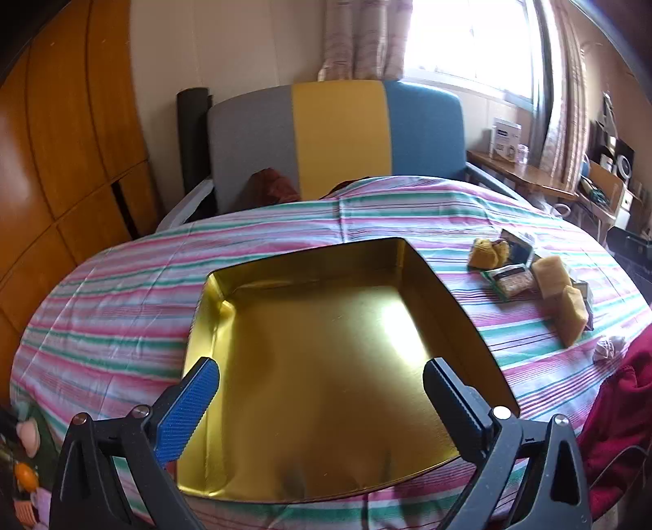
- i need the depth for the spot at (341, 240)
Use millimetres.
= 442
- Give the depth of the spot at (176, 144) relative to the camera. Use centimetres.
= 105.7
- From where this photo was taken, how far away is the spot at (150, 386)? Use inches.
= 9.5
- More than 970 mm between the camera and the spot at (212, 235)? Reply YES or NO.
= NO
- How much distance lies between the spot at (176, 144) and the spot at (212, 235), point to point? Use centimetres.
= 103.7
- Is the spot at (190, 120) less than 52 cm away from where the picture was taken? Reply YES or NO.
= NO
